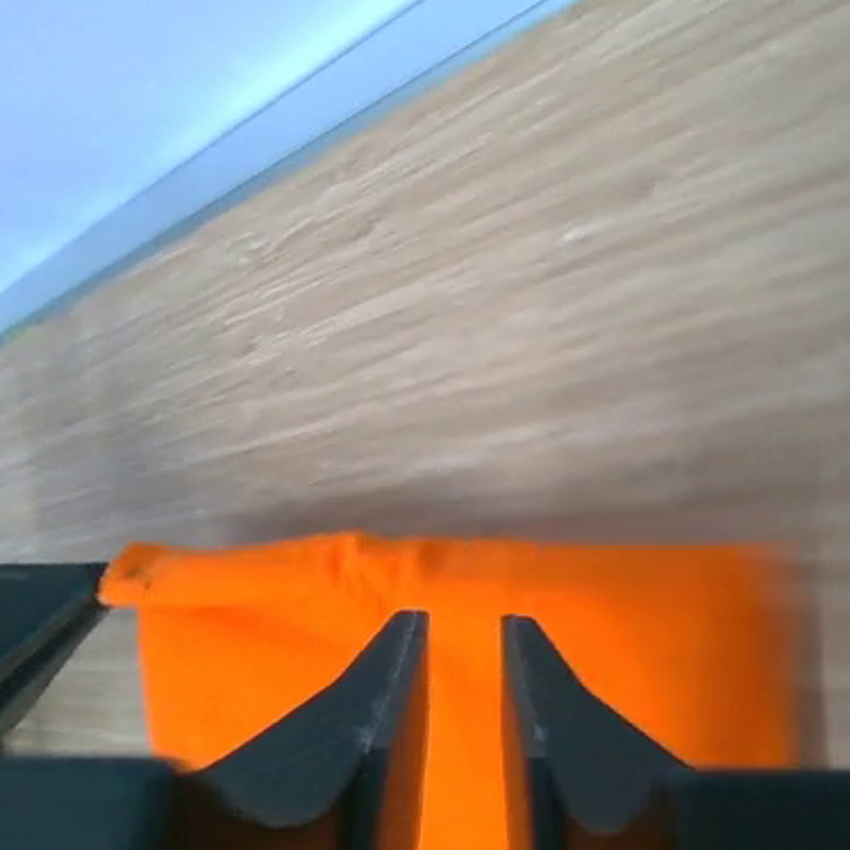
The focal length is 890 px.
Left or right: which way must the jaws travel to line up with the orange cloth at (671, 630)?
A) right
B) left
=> A)
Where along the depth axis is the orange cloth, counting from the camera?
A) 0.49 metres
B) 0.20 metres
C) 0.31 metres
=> B)
